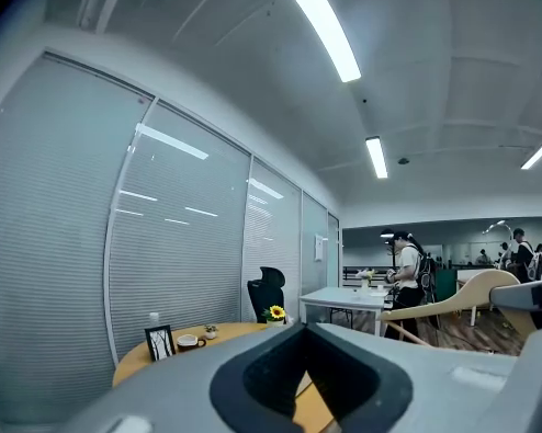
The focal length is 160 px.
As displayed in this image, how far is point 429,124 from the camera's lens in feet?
6.418

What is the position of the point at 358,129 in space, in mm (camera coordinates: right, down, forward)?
(1438, -1561, 2513)

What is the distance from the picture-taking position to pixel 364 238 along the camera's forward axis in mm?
4440

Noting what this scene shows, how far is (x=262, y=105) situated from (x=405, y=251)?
2.557m

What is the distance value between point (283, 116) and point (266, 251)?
2.088 meters

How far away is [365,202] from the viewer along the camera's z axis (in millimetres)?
3554

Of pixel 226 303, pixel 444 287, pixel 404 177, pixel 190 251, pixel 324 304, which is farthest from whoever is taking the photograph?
pixel 404 177

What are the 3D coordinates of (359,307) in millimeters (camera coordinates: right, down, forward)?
(862, 900, 1332)

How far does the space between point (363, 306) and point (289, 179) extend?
6.104 ft

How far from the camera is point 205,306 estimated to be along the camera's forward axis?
1183mm

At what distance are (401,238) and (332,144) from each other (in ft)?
7.126

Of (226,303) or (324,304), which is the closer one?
(226,303)

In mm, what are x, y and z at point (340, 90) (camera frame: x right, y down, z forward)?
(883, -1808, 1950)

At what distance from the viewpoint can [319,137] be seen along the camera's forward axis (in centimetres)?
285.9

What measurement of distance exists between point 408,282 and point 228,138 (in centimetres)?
241.4

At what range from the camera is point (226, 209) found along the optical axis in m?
1.515

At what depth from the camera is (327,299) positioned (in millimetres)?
1608

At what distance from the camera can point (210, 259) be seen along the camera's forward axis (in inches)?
51.56

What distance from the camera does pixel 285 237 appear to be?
210.8cm

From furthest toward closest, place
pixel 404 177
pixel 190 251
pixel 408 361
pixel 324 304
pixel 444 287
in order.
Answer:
1. pixel 404 177
2. pixel 444 287
3. pixel 324 304
4. pixel 190 251
5. pixel 408 361

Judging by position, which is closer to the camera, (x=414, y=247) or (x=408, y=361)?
(x=408, y=361)

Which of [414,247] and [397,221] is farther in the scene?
[397,221]

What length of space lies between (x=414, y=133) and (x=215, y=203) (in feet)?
11.383
